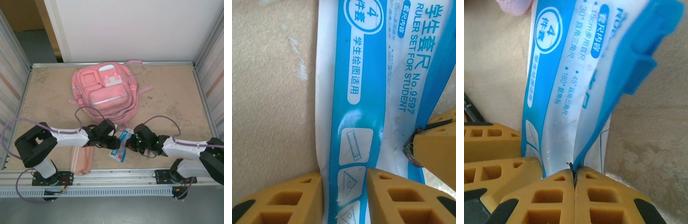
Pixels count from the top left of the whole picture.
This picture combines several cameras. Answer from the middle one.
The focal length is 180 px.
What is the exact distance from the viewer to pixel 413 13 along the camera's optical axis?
0.096 metres

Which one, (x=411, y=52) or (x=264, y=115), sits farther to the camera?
(x=411, y=52)

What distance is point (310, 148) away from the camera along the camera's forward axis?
0.291 ft

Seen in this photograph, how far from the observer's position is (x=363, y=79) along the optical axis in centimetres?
8.1

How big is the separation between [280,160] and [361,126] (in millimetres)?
40

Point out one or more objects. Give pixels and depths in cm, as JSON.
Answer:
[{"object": "packet", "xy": [362, 93], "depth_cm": 8.2}]

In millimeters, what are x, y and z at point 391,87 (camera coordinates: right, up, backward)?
(26, 13, -100)

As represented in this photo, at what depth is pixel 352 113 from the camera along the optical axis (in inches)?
3.22

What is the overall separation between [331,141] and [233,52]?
0.053m

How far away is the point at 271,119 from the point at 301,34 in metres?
0.040

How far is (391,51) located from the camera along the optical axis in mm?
95

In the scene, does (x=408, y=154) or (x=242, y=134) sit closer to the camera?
(x=242, y=134)

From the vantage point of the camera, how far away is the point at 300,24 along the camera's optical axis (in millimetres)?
79

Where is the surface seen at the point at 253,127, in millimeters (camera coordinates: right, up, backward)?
(-37, -6, -75)

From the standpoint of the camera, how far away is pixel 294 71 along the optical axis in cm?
8.0

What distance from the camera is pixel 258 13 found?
70mm

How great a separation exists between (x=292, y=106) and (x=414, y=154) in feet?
0.228
